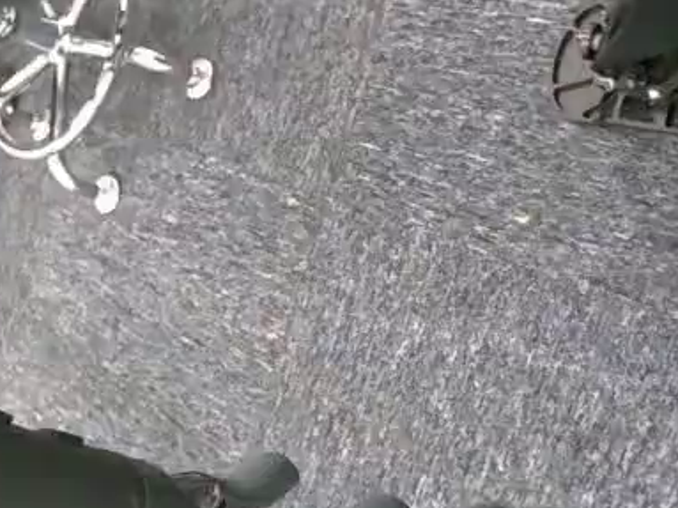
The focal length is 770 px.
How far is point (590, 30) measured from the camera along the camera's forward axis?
670 millimetres

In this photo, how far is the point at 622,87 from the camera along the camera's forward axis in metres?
0.65

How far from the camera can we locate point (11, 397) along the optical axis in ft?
3.87

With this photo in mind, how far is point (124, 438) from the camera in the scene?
101.3 centimetres
